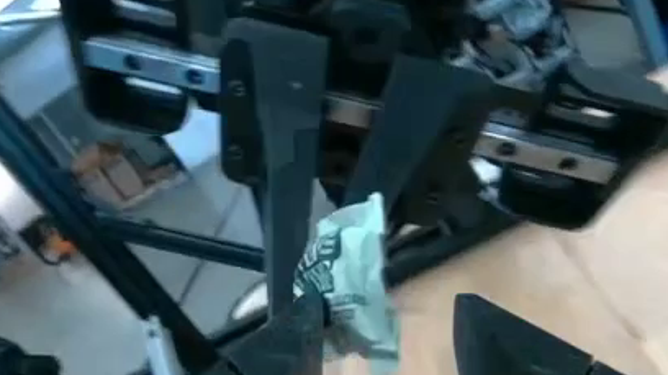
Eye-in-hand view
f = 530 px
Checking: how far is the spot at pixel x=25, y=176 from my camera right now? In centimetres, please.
The spot at pixel x=25, y=176 sits about 53.2 centimetres away.
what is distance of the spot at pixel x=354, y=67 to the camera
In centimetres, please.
Roughly 16.7 centimetres from the viewpoint.
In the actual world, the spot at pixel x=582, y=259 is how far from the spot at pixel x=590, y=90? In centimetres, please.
~33.0 centimetres
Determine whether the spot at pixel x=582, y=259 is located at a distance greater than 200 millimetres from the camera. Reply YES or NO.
YES
